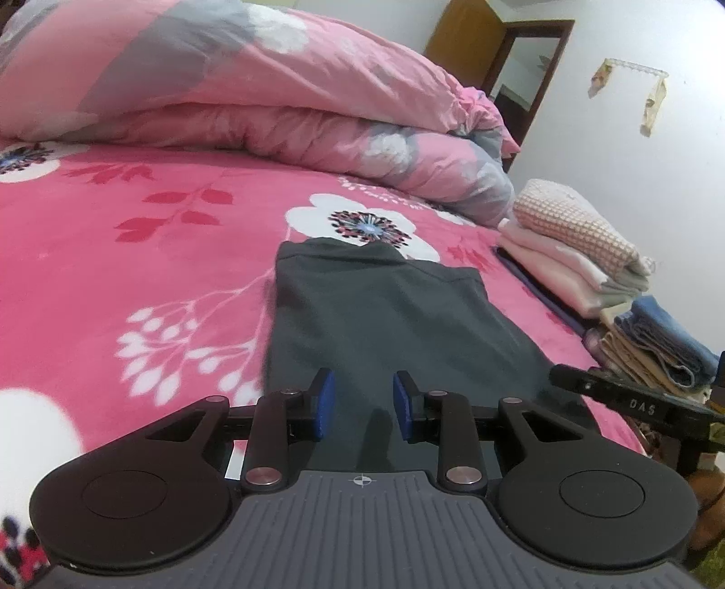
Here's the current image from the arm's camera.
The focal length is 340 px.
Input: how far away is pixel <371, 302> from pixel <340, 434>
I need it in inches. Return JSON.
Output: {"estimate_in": 4.6}
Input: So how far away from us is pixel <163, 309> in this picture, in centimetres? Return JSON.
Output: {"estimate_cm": 20.0}
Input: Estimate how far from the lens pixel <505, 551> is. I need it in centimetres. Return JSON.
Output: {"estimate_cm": 4.0}
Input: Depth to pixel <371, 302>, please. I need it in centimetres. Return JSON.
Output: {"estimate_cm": 24.9}
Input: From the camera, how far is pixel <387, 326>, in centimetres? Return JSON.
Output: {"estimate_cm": 23.7}
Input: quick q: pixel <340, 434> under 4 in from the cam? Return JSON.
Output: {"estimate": false}
